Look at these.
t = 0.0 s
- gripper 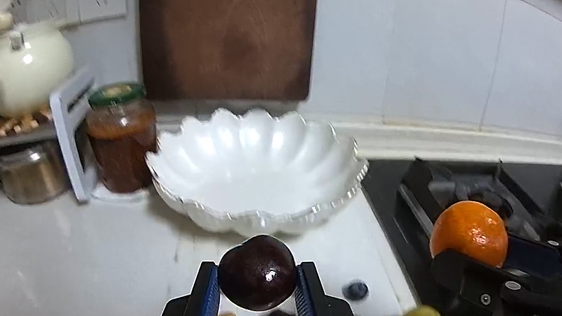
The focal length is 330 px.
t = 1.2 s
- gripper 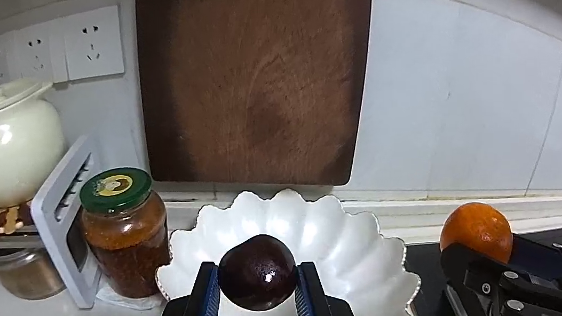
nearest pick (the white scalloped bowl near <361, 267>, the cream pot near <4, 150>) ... The cream pot.
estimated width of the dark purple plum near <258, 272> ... 0.029m.
